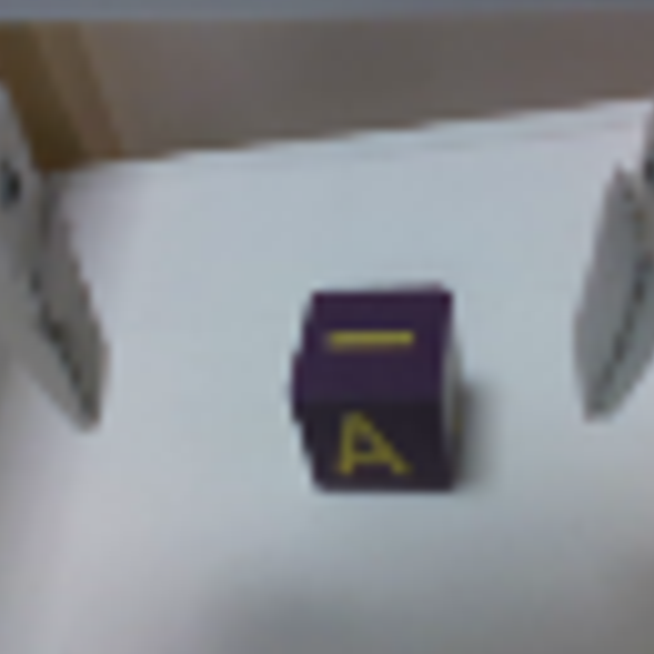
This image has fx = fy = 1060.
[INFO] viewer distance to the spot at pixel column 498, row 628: 22.4 centimeters
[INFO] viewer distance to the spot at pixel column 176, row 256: 33.5 centimeters
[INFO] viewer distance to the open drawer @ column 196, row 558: 25.1 centimeters
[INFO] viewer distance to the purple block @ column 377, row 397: 22.8 centimeters
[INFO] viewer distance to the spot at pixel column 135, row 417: 28.8 centimeters
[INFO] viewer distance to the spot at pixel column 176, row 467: 27.3 centimeters
